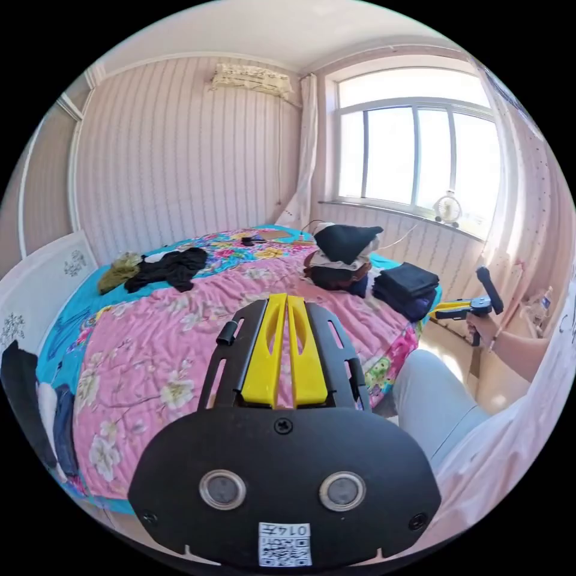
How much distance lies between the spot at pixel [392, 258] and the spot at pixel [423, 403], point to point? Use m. 1.608 m
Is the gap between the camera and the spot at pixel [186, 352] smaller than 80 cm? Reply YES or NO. YES
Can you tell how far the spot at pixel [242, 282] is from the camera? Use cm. 80.5 cm
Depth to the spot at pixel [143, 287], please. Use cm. 78.2 cm
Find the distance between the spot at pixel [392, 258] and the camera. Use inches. 60.8 in
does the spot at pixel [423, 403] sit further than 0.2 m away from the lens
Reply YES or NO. YES
